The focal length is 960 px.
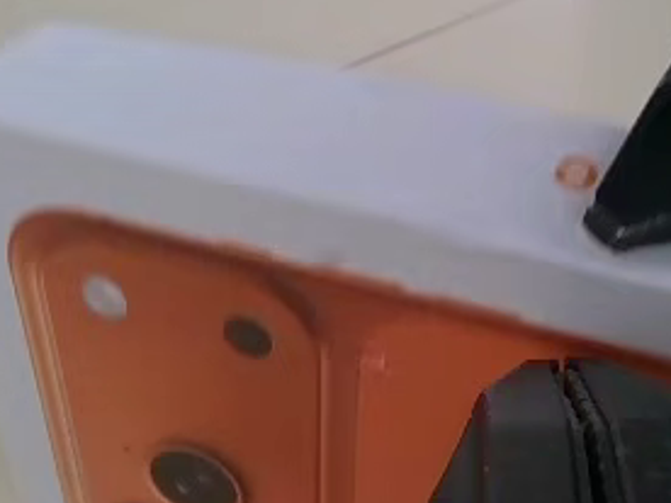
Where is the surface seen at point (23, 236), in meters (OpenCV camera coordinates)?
(-0.040, -0.002, 0.130)

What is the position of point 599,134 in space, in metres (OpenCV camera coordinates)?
(0.033, -0.015, 0.117)

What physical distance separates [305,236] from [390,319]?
14 millimetres

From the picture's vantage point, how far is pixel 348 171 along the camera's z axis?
0.376 ft

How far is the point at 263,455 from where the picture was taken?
13.5cm

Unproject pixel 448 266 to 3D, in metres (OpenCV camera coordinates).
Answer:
(0.013, 0.002, 0.108)

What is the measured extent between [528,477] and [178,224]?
0.064 m

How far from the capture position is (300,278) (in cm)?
11.7

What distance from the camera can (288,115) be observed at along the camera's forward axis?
0.125 m

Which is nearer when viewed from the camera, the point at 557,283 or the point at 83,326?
the point at 557,283

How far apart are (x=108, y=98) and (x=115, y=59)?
0.036 feet

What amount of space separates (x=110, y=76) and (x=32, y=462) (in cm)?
6.3

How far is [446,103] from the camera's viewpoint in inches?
4.99

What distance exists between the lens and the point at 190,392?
134mm

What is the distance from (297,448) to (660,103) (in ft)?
0.215

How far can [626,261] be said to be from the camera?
10.0 centimetres

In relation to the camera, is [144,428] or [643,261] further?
[144,428]

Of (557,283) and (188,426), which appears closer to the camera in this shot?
(557,283)

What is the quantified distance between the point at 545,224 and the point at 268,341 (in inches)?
1.55

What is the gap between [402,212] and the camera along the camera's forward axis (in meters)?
0.108

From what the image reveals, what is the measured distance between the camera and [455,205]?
0.109 metres
